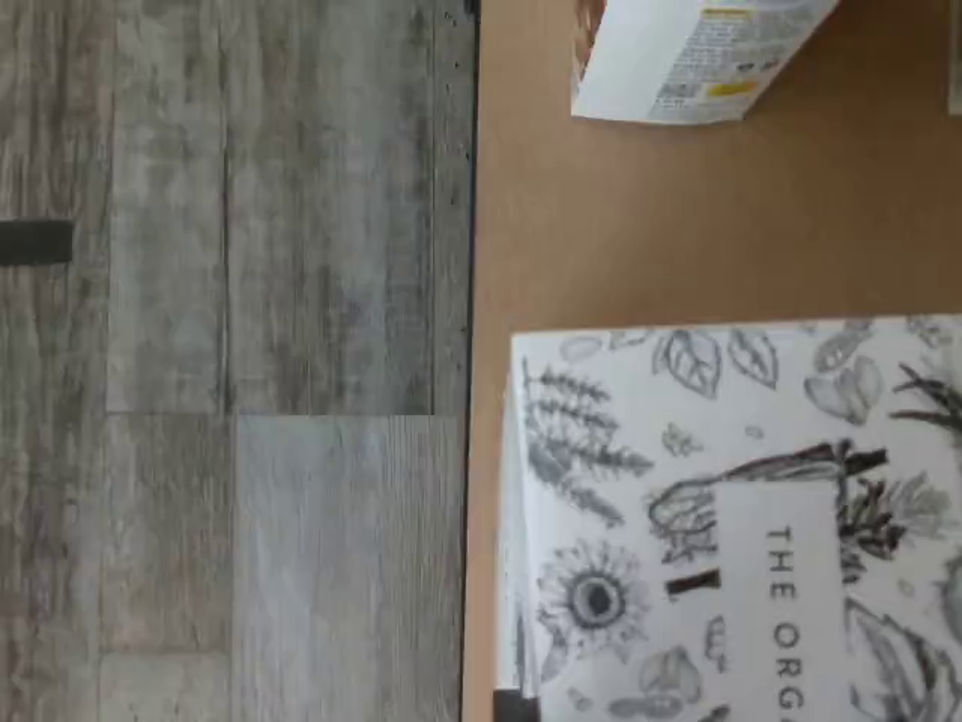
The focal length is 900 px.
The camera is 30.4 centimetres above the work surface.
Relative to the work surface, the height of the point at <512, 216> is 0.0 centimetres.
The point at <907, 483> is 18.1 centimetres above the work surface.
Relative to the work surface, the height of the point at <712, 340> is 17.7 centimetres.
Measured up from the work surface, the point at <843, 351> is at 17.8 centimetres.
